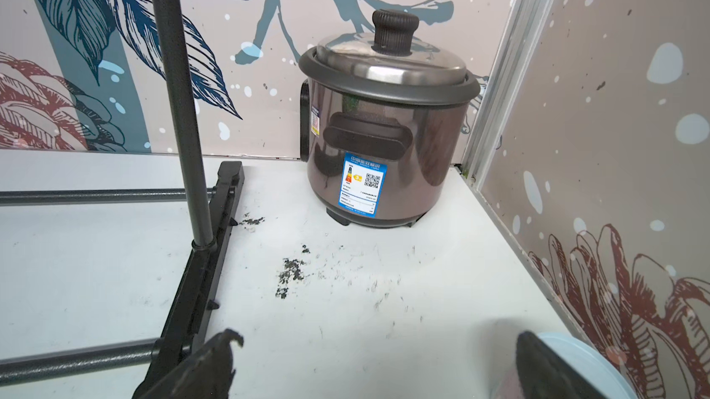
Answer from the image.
left/right shift for the rice cooker @ (388, 123): Right by 1.1 centimeters
vertical aim offset for the rice cooker @ (388, 123), gripper frame: Up by 1.6 centimeters
TCP lateral offset to the pale lid @ (596, 371): Right by 15.4 centimeters
the pale lid @ (596, 371) vertical displacement from TCP boresight, wrist camera: Down by 10.9 centimeters
